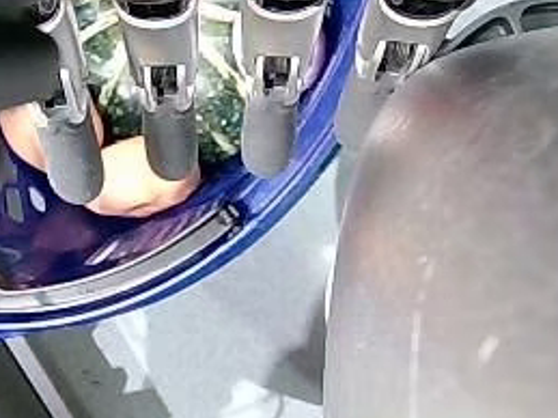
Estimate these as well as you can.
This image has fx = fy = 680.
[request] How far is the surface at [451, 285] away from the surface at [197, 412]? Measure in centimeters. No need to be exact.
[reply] 82
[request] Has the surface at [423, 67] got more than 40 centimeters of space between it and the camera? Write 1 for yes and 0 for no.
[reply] 0
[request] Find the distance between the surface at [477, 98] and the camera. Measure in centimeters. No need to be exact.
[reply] 12
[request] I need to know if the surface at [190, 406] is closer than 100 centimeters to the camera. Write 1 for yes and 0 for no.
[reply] 1
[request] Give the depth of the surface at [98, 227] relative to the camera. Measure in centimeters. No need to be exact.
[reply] 54
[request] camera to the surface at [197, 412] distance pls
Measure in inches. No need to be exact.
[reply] 34
